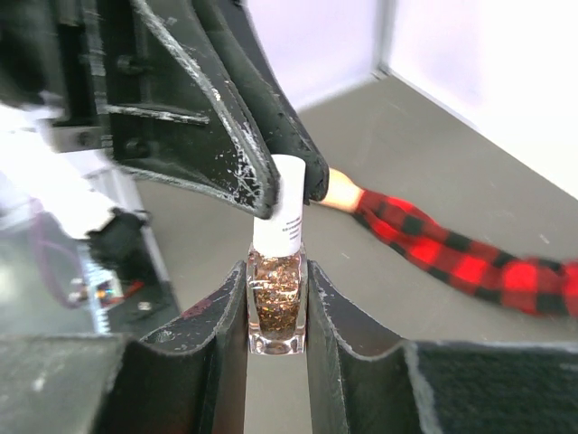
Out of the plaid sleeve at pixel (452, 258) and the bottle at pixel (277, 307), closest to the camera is the bottle.
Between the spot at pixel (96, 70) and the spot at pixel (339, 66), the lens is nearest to the spot at pixel (96, 70).
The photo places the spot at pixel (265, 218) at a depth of eleven centimetres.
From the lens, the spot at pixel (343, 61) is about ninety-two centimetres away.
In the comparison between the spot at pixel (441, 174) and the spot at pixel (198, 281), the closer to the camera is the spot at pixel (198, 281).
